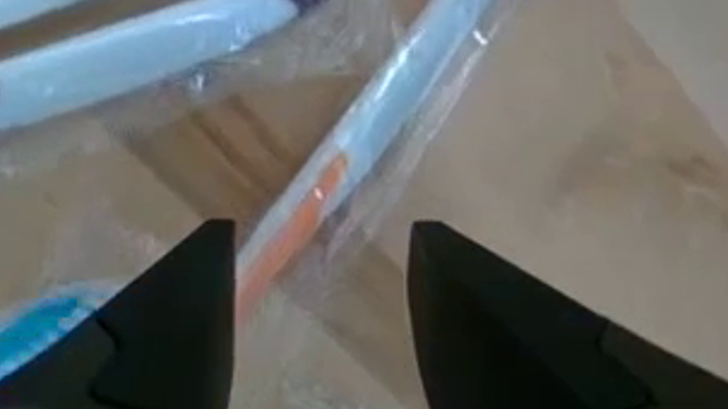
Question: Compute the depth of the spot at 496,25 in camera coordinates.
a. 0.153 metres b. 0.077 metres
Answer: a

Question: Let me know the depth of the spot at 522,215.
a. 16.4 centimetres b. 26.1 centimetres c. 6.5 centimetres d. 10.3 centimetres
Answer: a

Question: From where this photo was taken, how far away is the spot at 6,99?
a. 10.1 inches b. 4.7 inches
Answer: b

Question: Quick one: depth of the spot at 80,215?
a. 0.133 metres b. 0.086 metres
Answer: a

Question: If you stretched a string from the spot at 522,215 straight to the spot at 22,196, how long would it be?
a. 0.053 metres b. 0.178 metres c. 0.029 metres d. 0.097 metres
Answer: d

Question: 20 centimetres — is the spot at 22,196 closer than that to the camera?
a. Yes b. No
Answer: a

